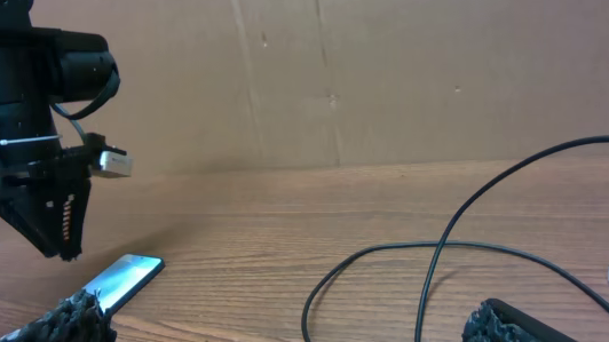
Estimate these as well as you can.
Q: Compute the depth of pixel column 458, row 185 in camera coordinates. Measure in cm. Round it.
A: Close to 51 cm.
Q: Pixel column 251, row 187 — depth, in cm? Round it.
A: About 64 cm from the camera.
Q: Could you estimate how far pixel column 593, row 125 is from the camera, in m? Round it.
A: Roughly 0.51 m from the viewpoint.
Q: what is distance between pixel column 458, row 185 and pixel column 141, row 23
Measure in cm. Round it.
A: Straight line: 60 cm.
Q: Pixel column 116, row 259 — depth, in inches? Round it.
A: Around 20 in.
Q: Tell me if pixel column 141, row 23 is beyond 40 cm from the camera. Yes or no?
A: yes
